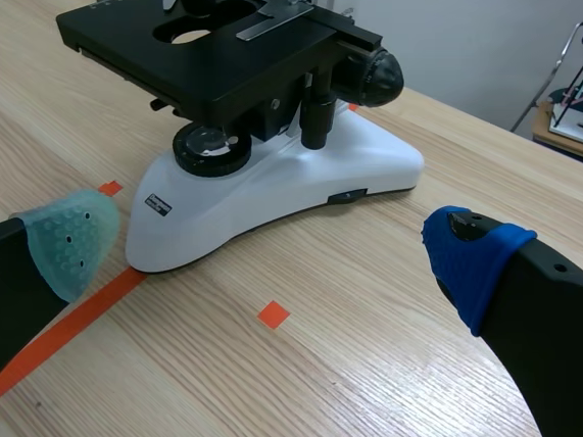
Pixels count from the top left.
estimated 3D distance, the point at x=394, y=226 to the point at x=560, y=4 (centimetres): 125.8
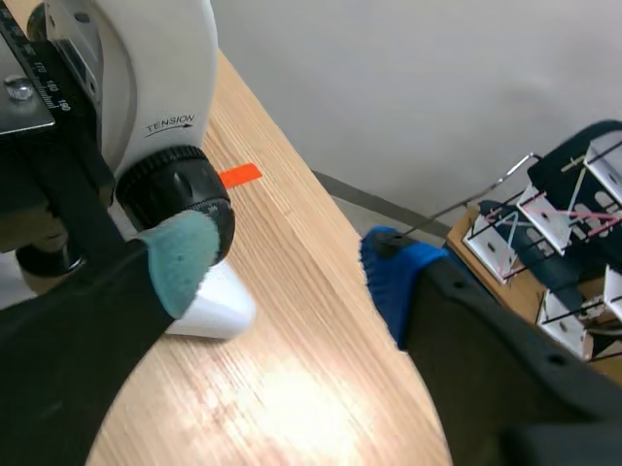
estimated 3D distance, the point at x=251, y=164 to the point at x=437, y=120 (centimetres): 92.4
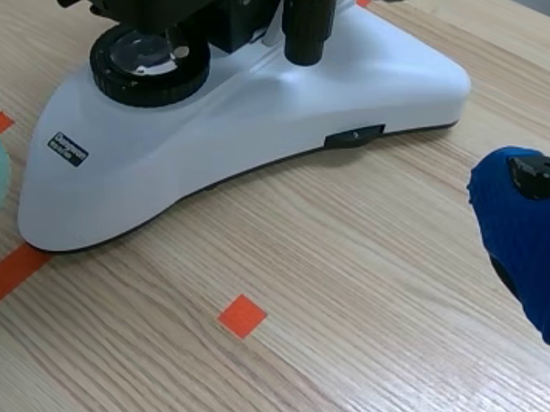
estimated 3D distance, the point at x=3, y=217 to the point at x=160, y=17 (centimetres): 20.8
